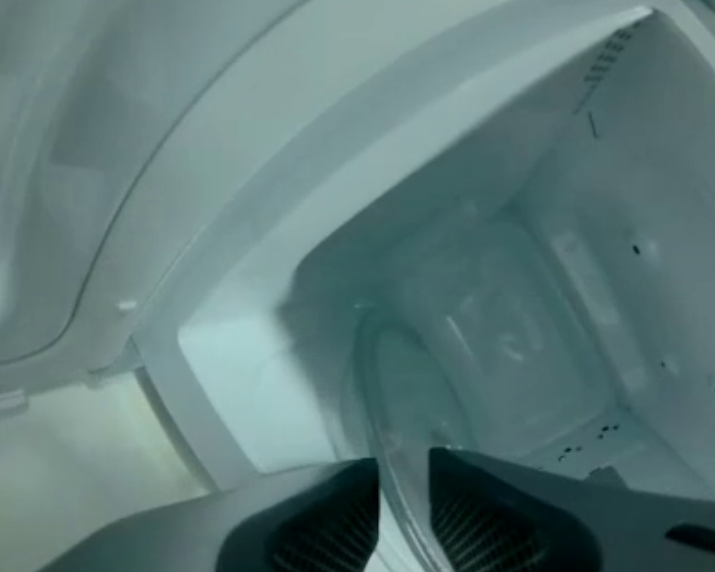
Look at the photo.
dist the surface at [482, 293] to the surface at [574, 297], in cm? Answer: I'd say 10.3 centimetres.
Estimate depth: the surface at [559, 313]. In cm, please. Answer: I'd say 25.7 centimetres.
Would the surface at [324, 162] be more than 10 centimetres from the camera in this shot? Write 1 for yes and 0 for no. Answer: 0
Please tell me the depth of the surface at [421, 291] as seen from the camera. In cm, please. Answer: 31.0 centimetres or so.
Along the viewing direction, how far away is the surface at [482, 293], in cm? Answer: The surface at [482, 293] sits about 28.9 centimetres away.
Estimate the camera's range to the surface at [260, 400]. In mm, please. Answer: It's 91 millimetres away.
